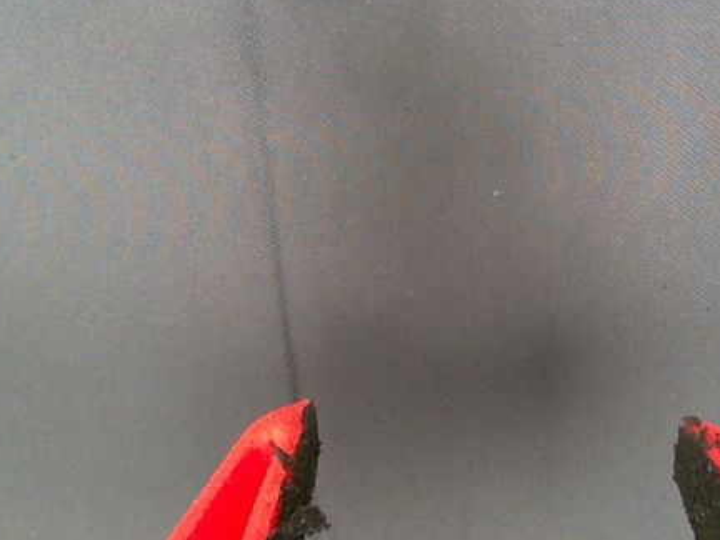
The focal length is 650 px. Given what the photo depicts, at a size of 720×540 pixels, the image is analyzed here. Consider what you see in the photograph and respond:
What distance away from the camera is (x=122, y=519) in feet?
0.711

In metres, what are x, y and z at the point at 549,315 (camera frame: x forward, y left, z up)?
(0.187, -0.056, -0.014)

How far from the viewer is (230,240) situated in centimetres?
18.3

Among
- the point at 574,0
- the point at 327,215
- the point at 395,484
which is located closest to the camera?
the point at 574,0

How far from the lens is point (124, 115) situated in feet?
0.567

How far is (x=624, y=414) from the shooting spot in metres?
0.197

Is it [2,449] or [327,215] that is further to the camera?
[2,449]

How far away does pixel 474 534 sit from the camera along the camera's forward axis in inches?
8.45

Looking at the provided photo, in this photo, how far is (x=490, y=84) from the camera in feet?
0.543

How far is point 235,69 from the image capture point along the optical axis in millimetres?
167

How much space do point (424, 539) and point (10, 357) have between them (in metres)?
0.139

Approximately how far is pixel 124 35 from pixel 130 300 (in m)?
0.070

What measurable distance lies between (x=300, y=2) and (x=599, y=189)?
91mm

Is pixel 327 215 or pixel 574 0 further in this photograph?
pixel 327 215

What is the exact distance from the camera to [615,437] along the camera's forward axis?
0.656ft

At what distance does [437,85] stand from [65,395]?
0.140 m

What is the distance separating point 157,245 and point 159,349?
0.031 meters

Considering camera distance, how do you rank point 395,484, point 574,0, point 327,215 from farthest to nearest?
1. point 395,484
2. point 327,215
3. point 574,0

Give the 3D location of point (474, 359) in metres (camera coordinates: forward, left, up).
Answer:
(0.192, -0.034, -0.027)

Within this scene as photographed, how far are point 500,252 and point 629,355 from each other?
53 mm

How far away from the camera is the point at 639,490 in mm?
206

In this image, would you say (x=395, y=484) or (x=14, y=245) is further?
(x=395, y=484)

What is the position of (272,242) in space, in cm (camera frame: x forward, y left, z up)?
(18.2, 2.3, 0.7)
